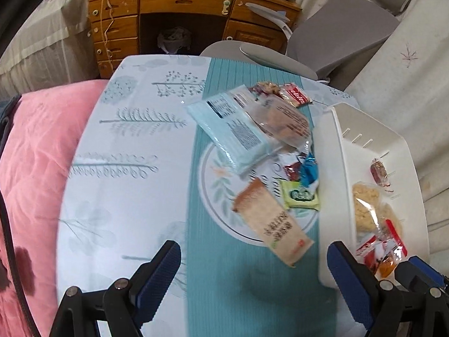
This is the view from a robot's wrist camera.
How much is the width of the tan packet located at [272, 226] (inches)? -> Looks like 2.1 inches.
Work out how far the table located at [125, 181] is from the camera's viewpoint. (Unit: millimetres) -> Roughly 234 millimetres from the viewpoint.
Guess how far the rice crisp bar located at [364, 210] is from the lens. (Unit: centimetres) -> It's about 28.9 centimetres away.
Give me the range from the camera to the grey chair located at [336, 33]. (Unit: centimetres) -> About 47.2 centimetres.
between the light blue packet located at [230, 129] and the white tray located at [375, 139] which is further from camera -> The white tray is deeper.
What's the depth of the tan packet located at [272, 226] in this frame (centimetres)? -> Roughly 26.1 centimetres from the viewpoint.
